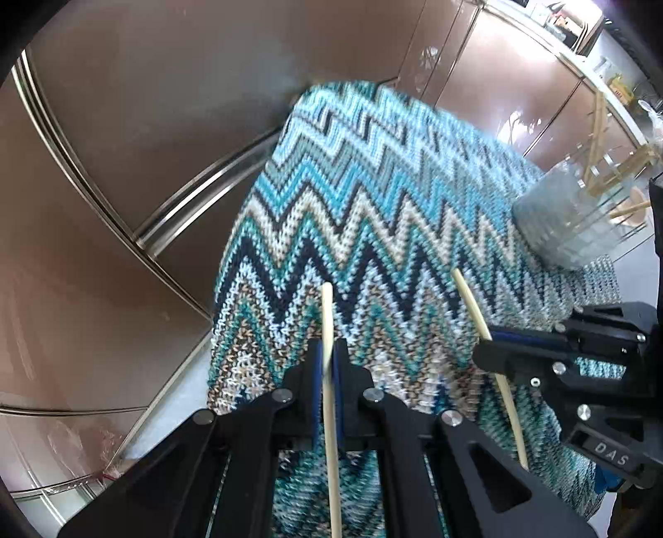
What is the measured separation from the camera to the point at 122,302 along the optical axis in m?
0.20

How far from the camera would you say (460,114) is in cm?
82.0

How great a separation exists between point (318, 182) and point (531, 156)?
113.6cm

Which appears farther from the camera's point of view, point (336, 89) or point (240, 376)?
point (336, 89)

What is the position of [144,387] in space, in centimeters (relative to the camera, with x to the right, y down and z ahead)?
(-33.7, 20.0, 34.3)

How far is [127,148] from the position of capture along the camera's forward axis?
0.12 m

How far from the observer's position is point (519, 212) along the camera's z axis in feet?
0.67

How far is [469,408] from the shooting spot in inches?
5.21

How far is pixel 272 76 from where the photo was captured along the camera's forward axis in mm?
188

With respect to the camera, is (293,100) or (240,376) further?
(293,100)

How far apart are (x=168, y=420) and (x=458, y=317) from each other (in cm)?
66.1

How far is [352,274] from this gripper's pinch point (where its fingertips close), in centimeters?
4.8

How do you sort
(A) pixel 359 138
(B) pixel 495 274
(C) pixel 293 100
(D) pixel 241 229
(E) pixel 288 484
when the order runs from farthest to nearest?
(C) pixel 293 100 > (A) pixel 359 138 > (B) pixel 495 274 > (D) pixel 241 229 > (E) pixel 288 484

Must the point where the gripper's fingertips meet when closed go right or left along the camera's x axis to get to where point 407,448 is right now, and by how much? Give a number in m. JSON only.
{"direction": "right", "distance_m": 0.023}

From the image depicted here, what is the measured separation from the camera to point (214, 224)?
0.928 feet

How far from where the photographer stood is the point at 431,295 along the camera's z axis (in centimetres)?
16.0

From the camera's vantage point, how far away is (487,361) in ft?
0.38

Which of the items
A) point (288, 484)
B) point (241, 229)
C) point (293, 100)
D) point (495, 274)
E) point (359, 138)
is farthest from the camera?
point (293, 100)

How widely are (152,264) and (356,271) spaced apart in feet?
0.71

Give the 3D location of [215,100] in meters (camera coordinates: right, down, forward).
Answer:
(-0.096, -0.151, 0.161)

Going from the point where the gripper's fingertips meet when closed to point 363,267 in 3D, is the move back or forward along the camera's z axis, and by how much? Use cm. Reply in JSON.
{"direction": "forward", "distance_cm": 2.9}

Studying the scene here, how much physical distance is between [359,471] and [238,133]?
0.970 feet

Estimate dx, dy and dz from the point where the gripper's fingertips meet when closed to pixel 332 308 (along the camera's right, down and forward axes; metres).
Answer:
(0.003, -0.018, 0.015)

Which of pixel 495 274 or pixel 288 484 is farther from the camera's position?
pixel 495 274

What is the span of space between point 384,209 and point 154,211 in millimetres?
201

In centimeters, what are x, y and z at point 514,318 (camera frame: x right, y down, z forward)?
(15.2, 3.3, 16.5)

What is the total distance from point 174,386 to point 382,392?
23.85 inches
